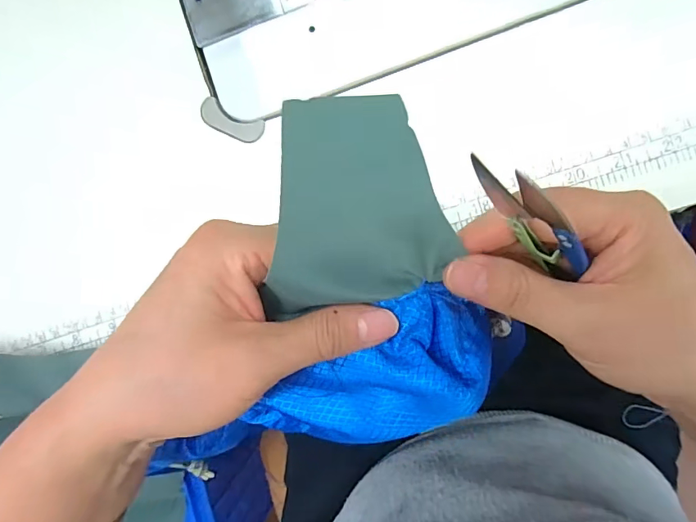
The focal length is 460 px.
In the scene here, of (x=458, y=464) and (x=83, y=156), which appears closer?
(x=458, y=464)

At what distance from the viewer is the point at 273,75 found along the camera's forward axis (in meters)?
0.267

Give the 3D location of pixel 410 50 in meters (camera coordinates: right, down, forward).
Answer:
(0.036, -0.120, 0.261)

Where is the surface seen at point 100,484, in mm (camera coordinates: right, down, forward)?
(-96, 87, 178)

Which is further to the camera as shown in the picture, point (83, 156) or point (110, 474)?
point (83, 156)

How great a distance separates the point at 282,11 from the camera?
0.270 meters

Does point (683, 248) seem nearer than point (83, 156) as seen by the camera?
Yes

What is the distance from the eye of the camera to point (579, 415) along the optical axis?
413mm

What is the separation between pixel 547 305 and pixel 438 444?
0.209m

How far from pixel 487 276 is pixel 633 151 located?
134 millimetres

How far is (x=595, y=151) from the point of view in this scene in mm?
248

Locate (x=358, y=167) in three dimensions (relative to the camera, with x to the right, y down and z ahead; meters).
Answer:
(0.004, -0.033, 0.162)

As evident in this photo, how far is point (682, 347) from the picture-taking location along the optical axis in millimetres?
167

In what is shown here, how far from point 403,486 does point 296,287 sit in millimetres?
212

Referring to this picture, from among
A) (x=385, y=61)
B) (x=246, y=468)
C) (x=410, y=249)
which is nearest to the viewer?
(x=410, y=249)

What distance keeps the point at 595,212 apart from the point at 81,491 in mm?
222

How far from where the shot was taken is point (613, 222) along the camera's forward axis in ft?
0.557

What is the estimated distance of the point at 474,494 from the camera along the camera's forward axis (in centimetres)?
27.0

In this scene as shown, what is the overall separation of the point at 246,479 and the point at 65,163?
0.524m

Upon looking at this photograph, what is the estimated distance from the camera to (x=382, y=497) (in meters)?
0.323

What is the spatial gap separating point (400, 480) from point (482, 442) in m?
0.066

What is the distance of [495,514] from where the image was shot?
25.0 cm

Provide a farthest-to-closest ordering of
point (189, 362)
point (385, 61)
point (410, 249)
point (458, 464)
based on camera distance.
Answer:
point (458, 464) > point (385, 61) > point (410, 249) > point (189, 362)
